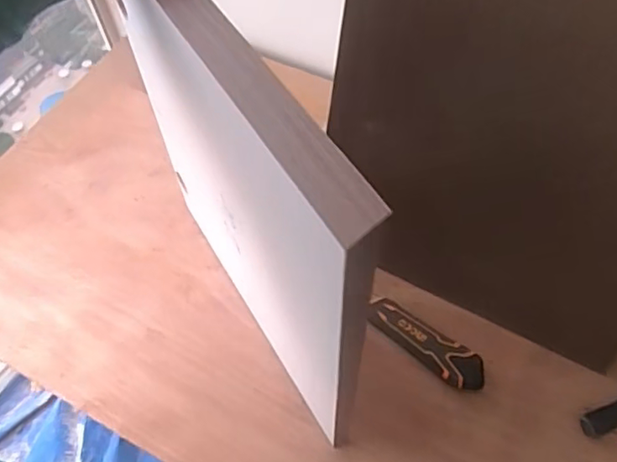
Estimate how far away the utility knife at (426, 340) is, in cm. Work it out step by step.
Edge pixels: (369, 311), (485, 383)
True span across the view ≈ 16.5 cm
Span in the image = √((485 − 369)² + (383 − 311)²) = 137 px
Focal length ≈ 570 px
Depth = focal length × true span ÷ span in the image = 570 × 16.5 ÷ 137 = 68.6 cm
